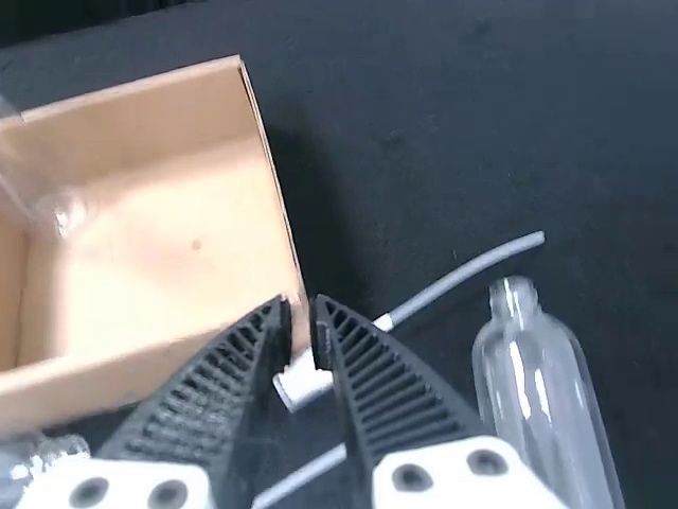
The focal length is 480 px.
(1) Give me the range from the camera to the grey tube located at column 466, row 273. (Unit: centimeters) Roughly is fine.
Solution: 24 cm
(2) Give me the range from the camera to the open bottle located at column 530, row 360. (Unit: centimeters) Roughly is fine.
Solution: 18 cm
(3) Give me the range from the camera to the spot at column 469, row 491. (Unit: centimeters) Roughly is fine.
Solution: 7 cm
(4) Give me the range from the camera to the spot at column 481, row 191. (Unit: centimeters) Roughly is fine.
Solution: 26 cm
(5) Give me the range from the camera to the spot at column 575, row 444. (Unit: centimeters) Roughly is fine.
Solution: 16 cm
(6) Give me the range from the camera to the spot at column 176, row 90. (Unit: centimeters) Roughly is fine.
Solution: 25 cm
